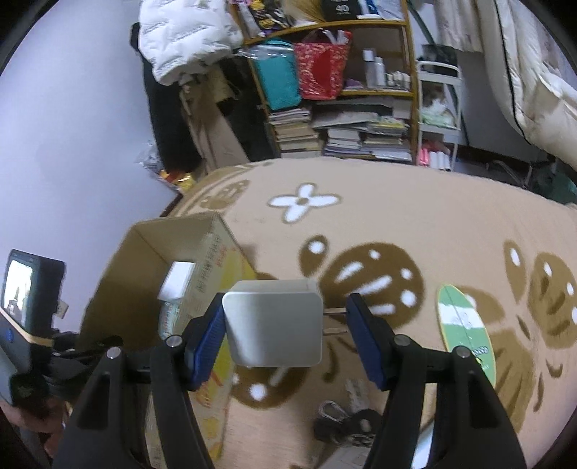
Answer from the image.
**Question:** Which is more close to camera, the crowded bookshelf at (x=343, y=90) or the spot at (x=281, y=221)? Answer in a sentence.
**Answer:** The spot at (x=281, y=221) is in front.

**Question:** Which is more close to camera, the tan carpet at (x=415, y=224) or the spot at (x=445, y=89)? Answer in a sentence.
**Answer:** The tan carpet at (x=415, y=224) is in front.

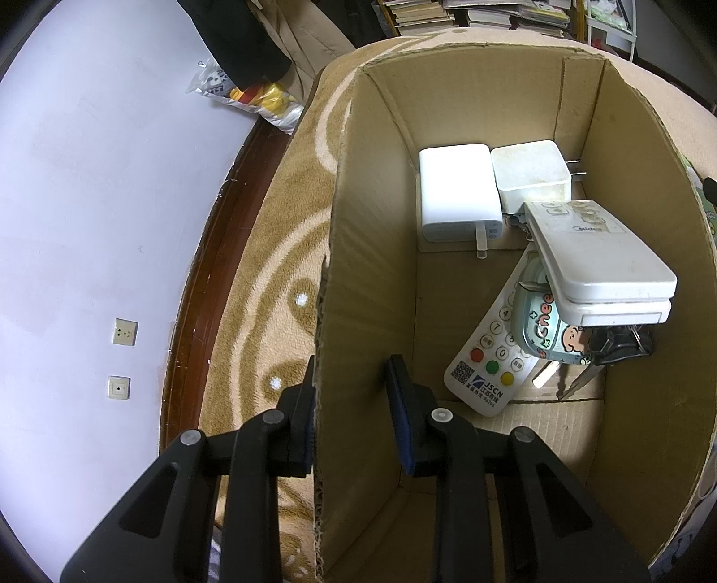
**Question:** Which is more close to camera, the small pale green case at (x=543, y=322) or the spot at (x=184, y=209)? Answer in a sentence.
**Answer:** The small pale green case at (x=543, y=322) is in front.

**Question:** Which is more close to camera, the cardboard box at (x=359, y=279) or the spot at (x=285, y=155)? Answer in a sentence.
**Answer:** The cardboard box at (x=359, y=279) is in front.

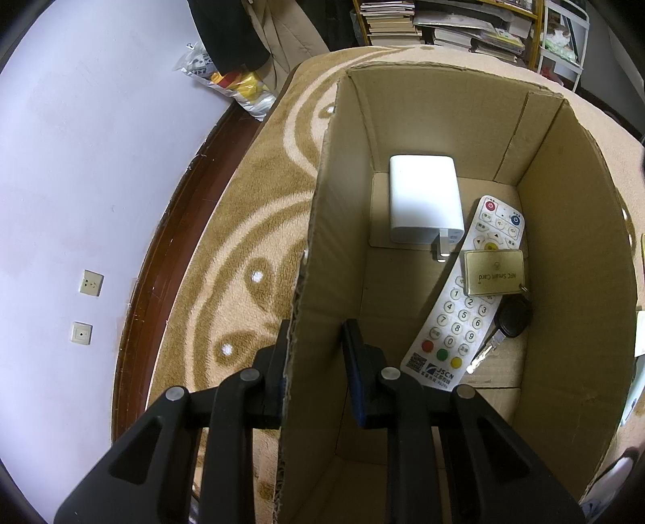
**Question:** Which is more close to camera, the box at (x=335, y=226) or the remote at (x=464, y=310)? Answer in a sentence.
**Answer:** The box is in front.

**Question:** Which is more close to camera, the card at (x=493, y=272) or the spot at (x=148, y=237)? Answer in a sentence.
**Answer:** The card at (x=493, y=272) is in front.

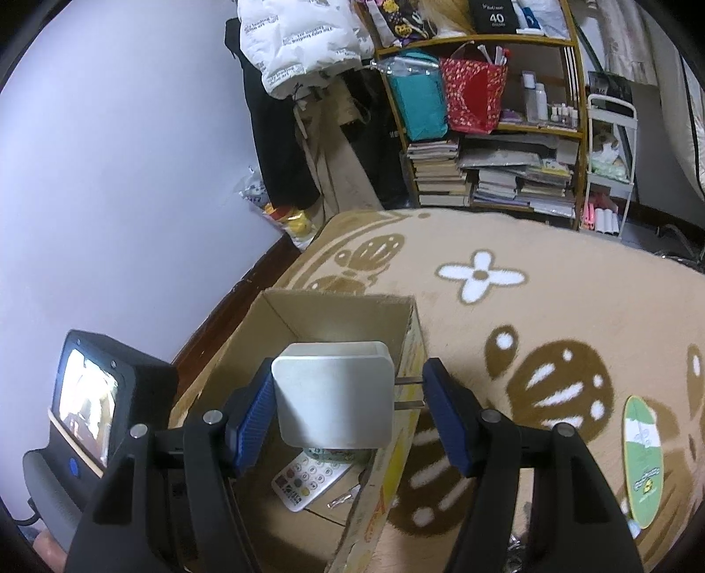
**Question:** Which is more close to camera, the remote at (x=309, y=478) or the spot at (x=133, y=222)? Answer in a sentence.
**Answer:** The remote at (x=309, y=478) is in front.

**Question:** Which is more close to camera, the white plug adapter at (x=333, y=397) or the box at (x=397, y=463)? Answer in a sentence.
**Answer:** The white plug adapter is in front.

